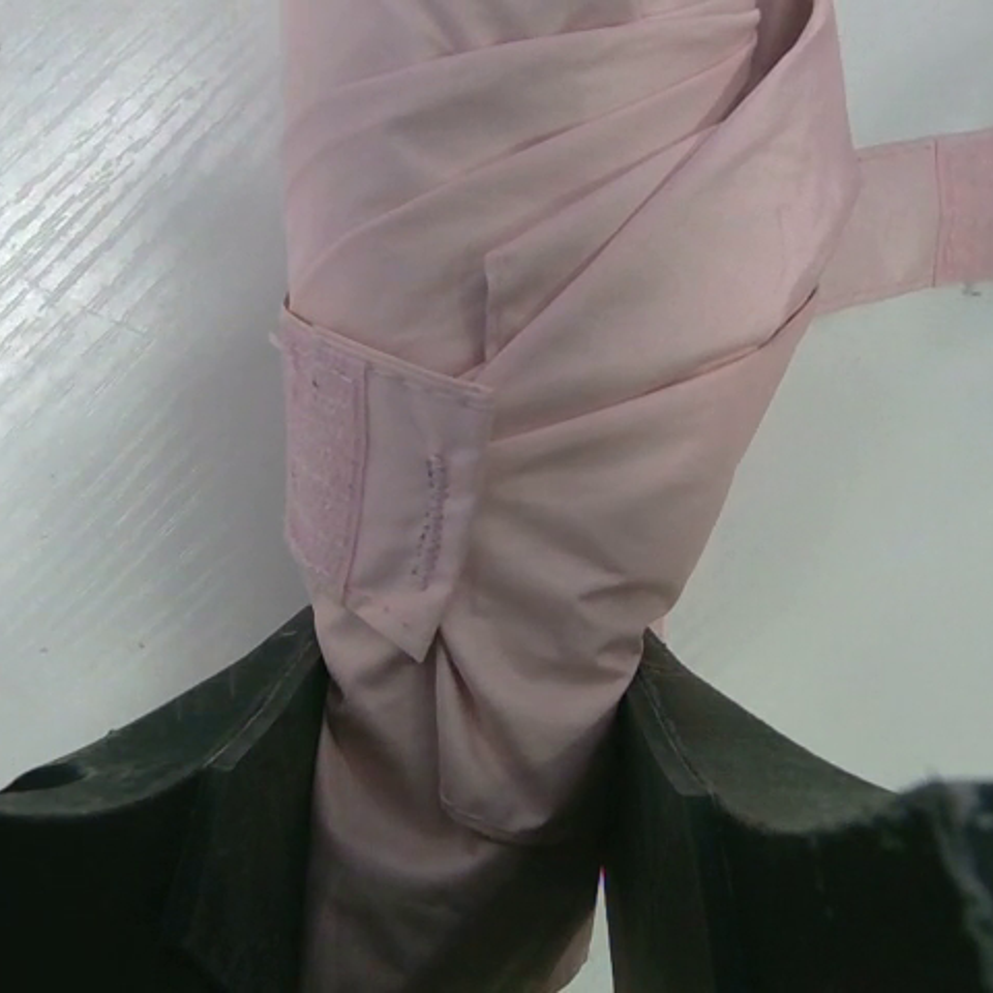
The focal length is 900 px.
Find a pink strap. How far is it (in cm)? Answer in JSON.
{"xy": [965, 201], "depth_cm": 18.3}
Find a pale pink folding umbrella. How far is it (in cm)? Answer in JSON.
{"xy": [592, 205], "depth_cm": 9.6}
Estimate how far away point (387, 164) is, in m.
0.097
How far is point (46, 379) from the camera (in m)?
0.144
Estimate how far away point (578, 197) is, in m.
0.097
